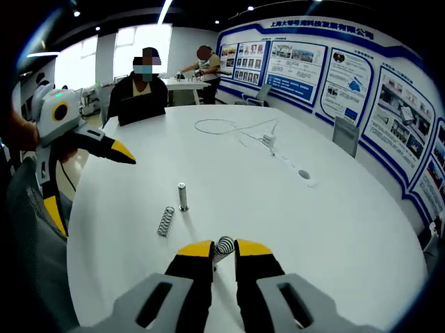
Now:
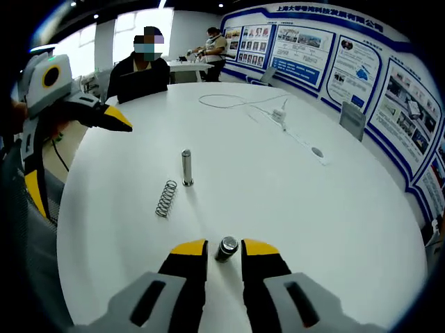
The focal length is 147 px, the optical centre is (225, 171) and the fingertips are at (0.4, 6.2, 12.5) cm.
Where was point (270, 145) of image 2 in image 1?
[258, 171]
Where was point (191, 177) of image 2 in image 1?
[186, 204]
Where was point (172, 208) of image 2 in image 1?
[171, 229]
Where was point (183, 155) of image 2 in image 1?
[179, 187]
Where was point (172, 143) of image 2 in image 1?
[170, 169]
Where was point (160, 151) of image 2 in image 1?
[160, 178]
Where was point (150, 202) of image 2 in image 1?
[152, 224]
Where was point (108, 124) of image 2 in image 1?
[114, 156]
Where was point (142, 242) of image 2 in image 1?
[146, 257]
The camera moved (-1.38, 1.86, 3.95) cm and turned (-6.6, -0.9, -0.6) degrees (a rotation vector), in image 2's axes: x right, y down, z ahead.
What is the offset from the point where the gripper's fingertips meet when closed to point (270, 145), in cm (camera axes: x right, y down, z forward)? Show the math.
In image 1: (258, 171)
Lens distortion: small
With the camera's turn undone = (258, 171) rotated by (6.6, 0.9, 0.6) degrees = (261, 154)
Shift in x = 261 - 270 = -9 px, too small to triangulate
Depth ≈ 32.1 cm
Right of the camera ≈ 10.5 cm
Down from the camera ≈ -6.0 cm
Offset = (right, down, depth) - fingertips = (10.5, -6.0, 32.1) - (0.4, 6.2, 12.5) = (10.1, -12.2, 19.6) cm
Would the fingertips close on that exact spot? no
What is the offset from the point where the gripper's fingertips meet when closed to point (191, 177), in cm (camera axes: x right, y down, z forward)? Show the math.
In image 1: (186, 204)
Lens distortion: small
With the camera's turn undone = (186, 204) rotated by (6.6, 0.9, 0.6) degrees = (189, 186)
Shift in y = 186 - 177 = 9 px, too small to triangulate
Depth ≈ 20.6 cm
Right of the camera = (x - centre x) · depth / focal length = (191 - 225) · 20.6 / 147 = -4.8 cm
Down from the camera = (y - centre y) · depth / focal length = (177 - 171) · 20.6 / 147 = 0.8 cm
Offset = (right, down, depth) - fingertips = (-4.8, 0.8, 20.6) - (0.4, 6.2, 12.5) = (-5.2, -5.4, 8.1) cm
Would the fingertips close on that exact spot? no
